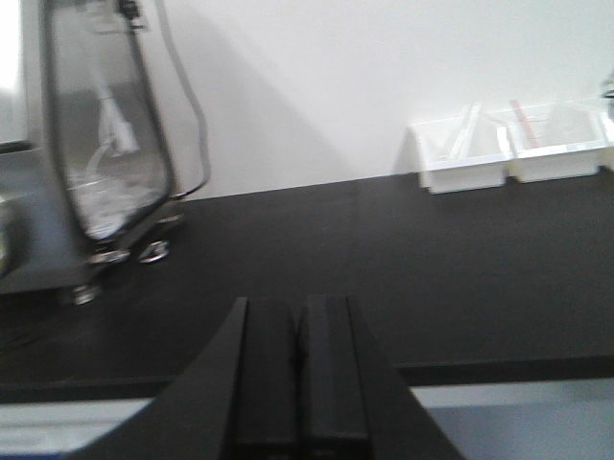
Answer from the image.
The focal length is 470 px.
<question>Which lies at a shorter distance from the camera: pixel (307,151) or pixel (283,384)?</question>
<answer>pixel (283,384)</answer>
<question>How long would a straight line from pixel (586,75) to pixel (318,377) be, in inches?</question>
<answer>45.5 inches</answer>
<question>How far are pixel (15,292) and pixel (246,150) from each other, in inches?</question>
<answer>23.7 inches</answer>
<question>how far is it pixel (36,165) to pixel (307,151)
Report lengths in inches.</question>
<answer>24.8 inches</answer>
